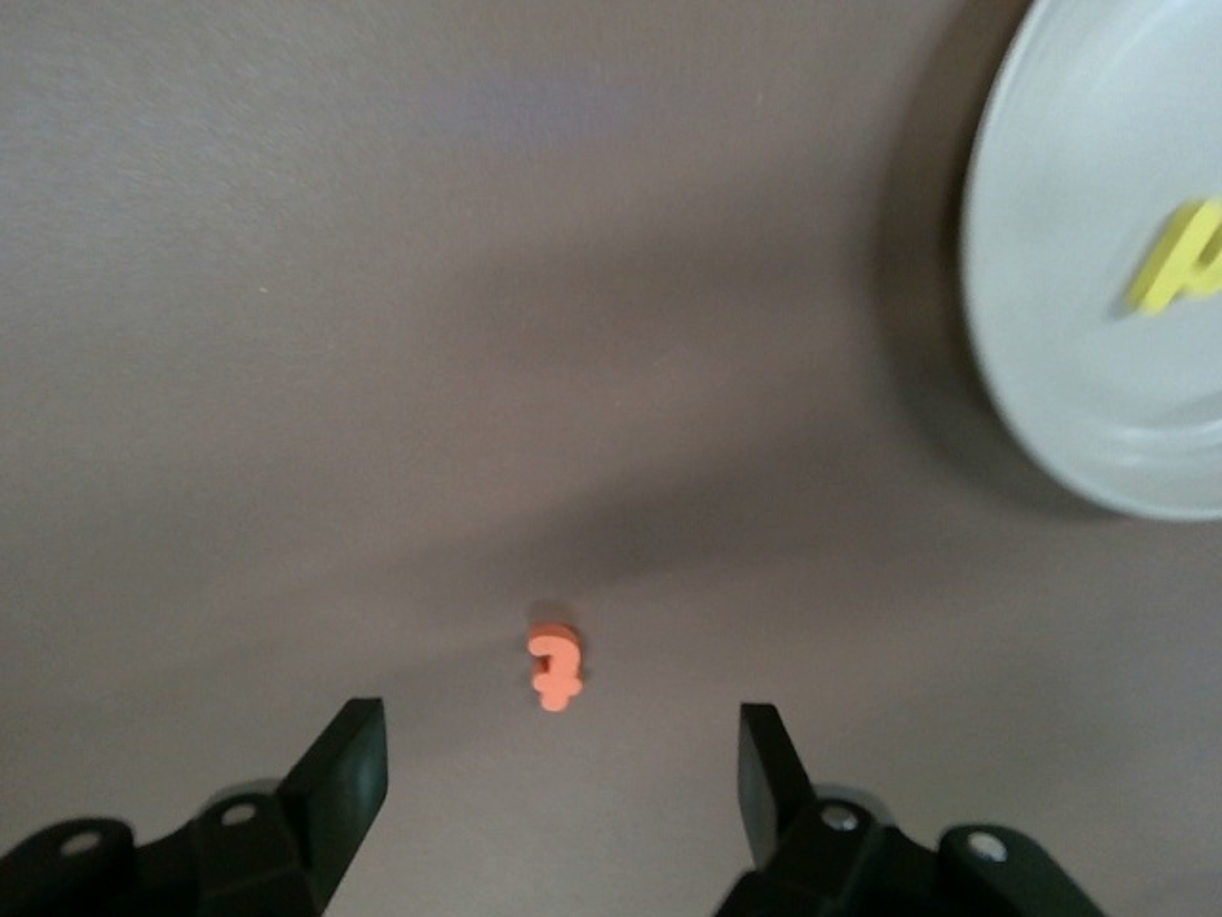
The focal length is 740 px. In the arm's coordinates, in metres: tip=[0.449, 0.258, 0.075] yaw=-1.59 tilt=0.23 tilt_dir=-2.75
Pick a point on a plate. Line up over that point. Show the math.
Plate: pixel (1096, 157)
Going straight down, the gripper lands at: (555, 559)
Gap right in the picture ≈ 0.160 m
Gap up in the picture ≈ 0.122 m
Picture right, in the arm's axes = (cos(yaw), sin(yaw)) = (cos(-1.59), sin(-1.59)) = (-0.019, -1.000)
Picture up, in the arm's axes = (-sin(yaw), cos(yaw)) = (1.000, -0.019)
Move = gap right × picture right + gap up × picture up = 0.160 × (-0.019, -1.000) + 0.122 × (1.000, -0.019) = (0.119, -0.162) m
Target = tip + move = (0.449, 0.258) + (0.119, -0.162) = (0.568, 0.096) m
Distance to move = √(0.119² + (-0.162)²) = 0.201 m
Lined up to begin with (within 0.02 m)? 0.201 ≥ 0.02, so no
